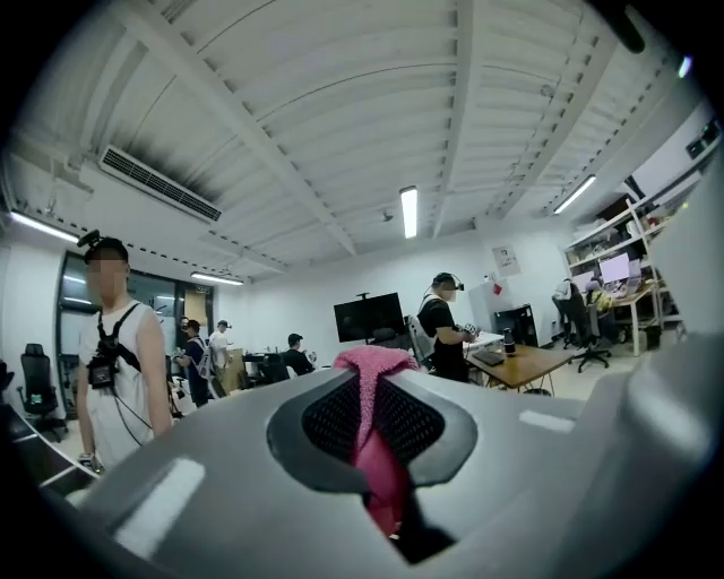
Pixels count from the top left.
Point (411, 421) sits 63 millimeters from the camera.
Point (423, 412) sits 57 millimeters from the camera.
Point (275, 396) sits 61 millimeters from the camera.
